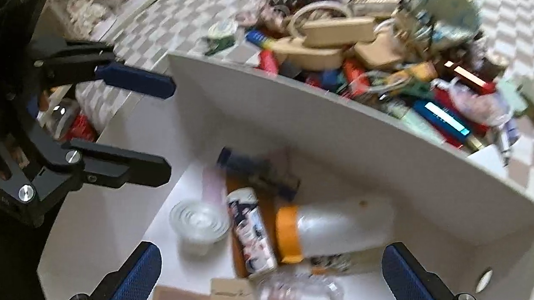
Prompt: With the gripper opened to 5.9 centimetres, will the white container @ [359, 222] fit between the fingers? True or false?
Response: True

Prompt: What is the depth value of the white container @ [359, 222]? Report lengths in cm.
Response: 17.7

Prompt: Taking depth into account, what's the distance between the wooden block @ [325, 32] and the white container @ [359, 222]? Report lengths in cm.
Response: 21.7

